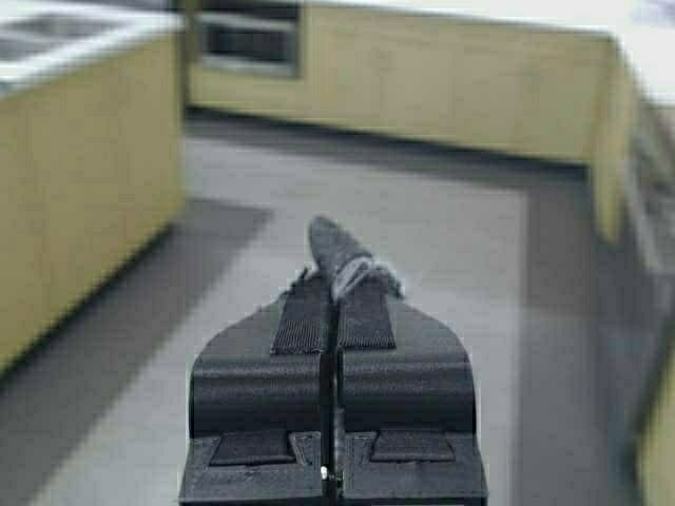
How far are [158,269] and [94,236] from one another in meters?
0.34

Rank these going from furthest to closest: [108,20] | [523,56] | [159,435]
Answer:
[523,56] > [108,20] > [159,435]

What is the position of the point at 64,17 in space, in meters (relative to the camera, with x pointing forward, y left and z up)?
(2.404, 1.082, 0.785)

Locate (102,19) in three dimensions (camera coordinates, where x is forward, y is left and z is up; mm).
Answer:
(2377, 936, 768)

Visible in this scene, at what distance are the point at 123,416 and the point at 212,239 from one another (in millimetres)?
982

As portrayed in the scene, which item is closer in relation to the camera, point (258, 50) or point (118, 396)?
point (118, 396)

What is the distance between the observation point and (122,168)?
7.374ft

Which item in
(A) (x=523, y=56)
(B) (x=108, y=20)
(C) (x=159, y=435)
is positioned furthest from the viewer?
(A) (x=523, y=56)

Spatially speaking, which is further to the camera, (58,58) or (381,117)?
(381,117)

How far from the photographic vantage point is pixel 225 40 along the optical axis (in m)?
3.64

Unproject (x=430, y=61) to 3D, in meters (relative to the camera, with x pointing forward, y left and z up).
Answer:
(3.388, -0.310, 0.879)

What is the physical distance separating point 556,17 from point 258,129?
165.5cm

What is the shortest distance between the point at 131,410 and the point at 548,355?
1245 millimetres

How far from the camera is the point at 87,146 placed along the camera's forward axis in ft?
6.69

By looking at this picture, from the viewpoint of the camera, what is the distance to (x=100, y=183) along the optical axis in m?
2.14

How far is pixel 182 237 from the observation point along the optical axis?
2.68 metres

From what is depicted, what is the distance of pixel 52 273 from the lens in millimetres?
1990

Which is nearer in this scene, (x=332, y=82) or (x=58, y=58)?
(x=58, y=58)

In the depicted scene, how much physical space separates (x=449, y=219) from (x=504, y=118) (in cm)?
78.2

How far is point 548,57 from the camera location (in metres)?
3.23

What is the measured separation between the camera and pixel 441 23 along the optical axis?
10.812ft

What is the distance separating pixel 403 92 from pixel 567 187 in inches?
37.70

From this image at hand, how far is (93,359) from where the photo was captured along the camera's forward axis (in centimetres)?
201.6
